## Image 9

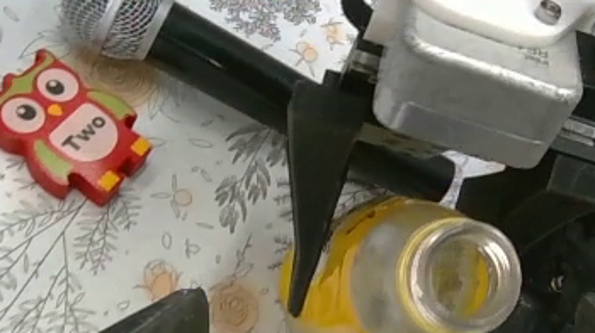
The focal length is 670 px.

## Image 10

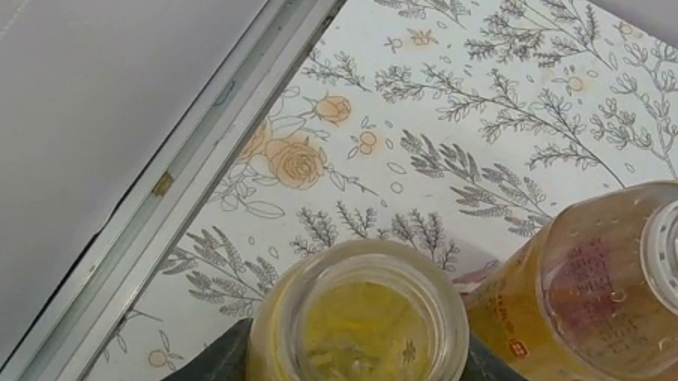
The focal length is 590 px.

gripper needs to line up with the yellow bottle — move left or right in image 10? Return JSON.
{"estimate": "right"}
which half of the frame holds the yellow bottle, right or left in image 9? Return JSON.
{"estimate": "right"}
